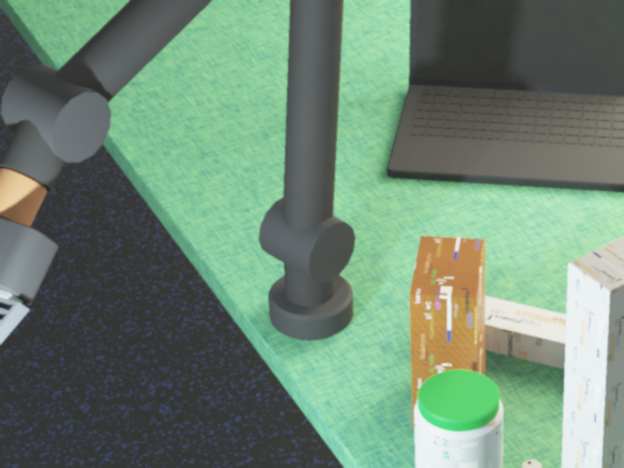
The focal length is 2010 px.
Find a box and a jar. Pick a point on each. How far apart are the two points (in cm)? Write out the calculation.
Box: at (447, 308), depth: about 197.3 cm
Jar: at (458, 421), depth: about 191.1 cm
Gap in the image plane: about 10.5 cm
Depth gap = 197.3 - 191.1 = 6.2 cm
Distance = sqrt(gap in the image plane^2 + depth gap^2) = sqrt(10.5^2 + 6.2^2) = 12.2 cm
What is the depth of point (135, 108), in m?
2.607
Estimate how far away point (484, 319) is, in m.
2.083
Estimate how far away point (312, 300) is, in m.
2.188
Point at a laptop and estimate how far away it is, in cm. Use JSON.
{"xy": [514, 94], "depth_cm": 256.7}
